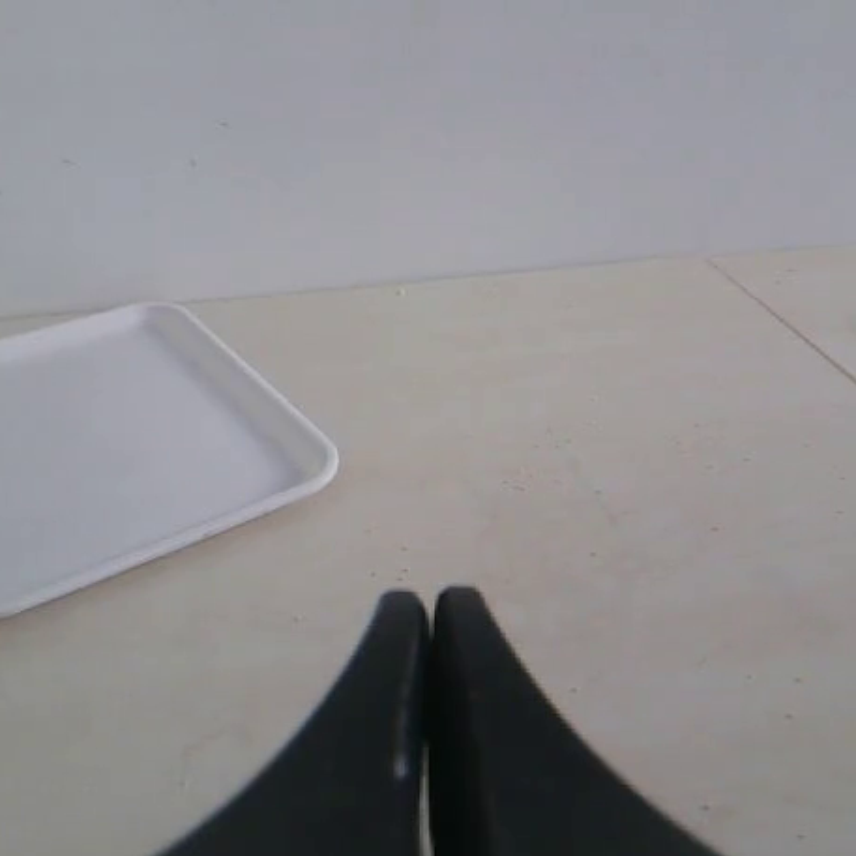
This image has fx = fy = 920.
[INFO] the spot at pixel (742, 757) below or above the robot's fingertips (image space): below
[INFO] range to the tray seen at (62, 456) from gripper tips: 0.430 m
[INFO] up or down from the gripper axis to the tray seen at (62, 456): down
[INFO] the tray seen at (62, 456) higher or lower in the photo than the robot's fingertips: higher
